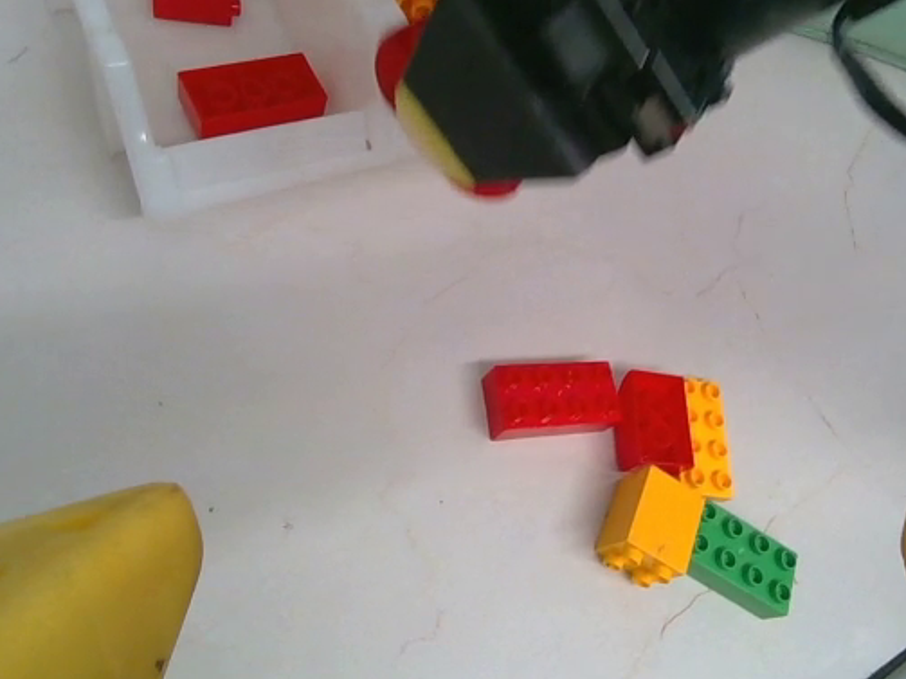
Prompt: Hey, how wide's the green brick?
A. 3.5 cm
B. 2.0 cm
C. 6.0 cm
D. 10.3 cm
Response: A

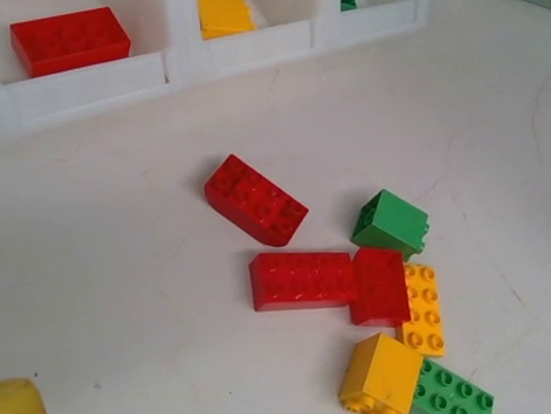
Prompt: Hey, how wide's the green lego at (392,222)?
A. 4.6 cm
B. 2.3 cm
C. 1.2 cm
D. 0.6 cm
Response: A

